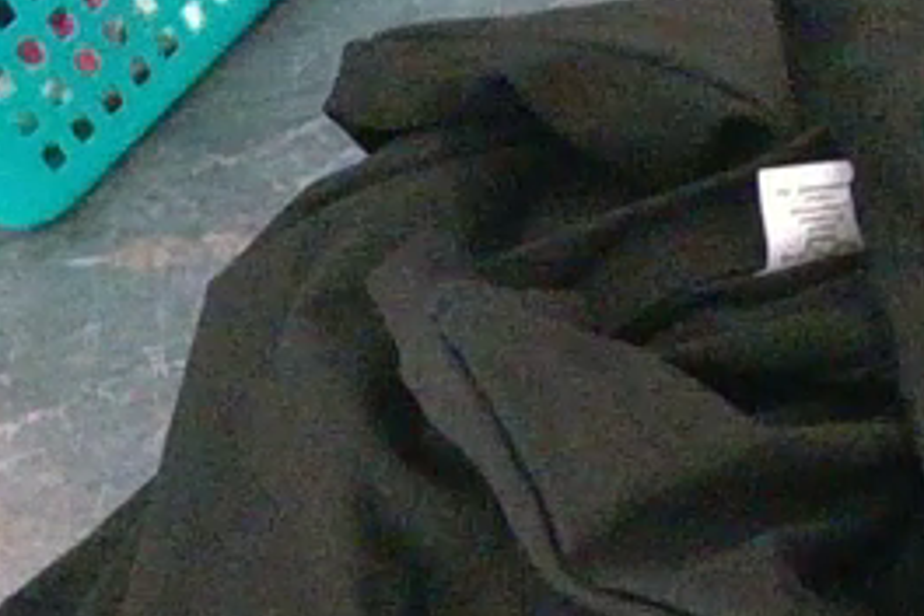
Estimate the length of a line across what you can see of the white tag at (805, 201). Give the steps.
Real size ≈ 1.5 cm
Endpoints: (801, 167), (814, 261)
Size in pixels = √((814 - 801)² + (261 - 167)²) = 95 px
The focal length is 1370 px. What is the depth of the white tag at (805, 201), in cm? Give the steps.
Depth = focal length × real size / size in pixels = 1370 × 1.5 / 95 = 21.6 cm
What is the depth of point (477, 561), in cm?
22.1
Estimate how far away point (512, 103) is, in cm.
25.8
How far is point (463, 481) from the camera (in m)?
0.227
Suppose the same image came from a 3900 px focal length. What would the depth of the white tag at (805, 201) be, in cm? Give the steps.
Depth = focal length × real size / size in pixels = 3900 × 1.5 / 95 = 61.6 cm
